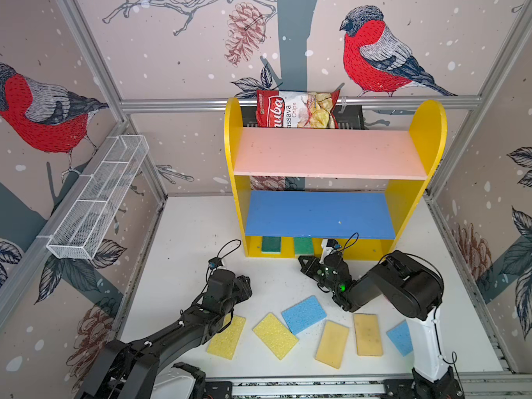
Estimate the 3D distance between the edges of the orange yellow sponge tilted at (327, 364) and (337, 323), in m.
0.12
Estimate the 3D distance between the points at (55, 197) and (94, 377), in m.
0.50
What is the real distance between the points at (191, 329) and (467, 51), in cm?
107.2
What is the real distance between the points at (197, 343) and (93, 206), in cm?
48.1
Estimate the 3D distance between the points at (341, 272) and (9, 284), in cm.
74.2
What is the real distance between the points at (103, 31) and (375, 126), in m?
0.90
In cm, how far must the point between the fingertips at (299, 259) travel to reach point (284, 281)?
9.4
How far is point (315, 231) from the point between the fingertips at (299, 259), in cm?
14.2
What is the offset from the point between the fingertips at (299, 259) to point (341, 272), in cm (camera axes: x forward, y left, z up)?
-21.2, -10.5, -0.6
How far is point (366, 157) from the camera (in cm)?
76.0
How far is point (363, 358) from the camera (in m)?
0.81
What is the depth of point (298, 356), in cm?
81.5
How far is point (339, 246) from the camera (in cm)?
92.5
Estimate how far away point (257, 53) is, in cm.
85.9
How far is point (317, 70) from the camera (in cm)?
89.8
